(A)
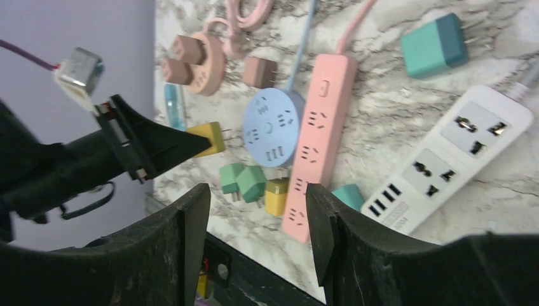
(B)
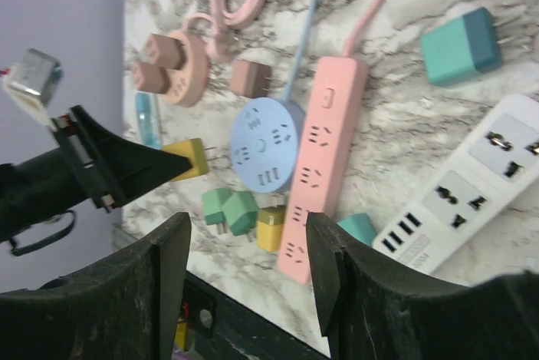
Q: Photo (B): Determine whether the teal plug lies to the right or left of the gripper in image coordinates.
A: Right.
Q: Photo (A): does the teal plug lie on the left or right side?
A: Right.
